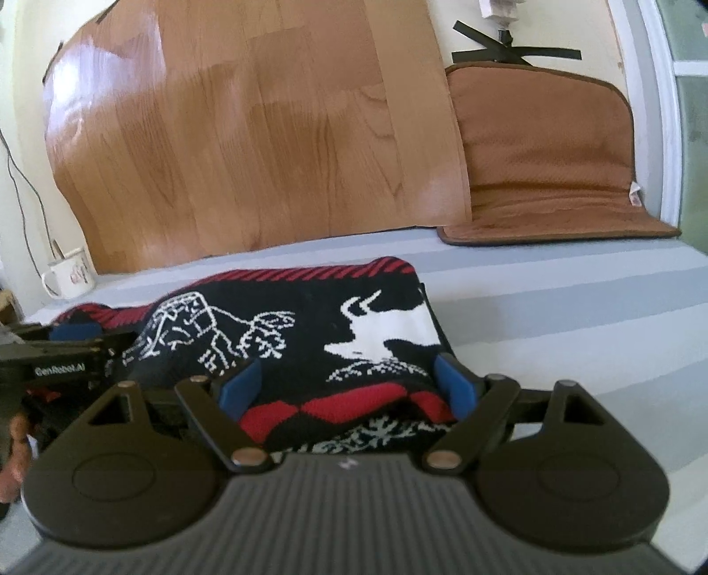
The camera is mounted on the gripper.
The camera sees the spot at pixel <251, 101> at a depth of 38.4 cm.
The camera sees the spot at pixel <458, 149> at a depth of 40.1 cm.
The camera sees the spot at pixel <404, 244> at a depth of 42.3 cm.
The camera sees the spot at pixel <361, 215> at a depth of 46.1 cm.
The camera sees the spot at pixel <614, 451> at a depth of 4.9 cm.
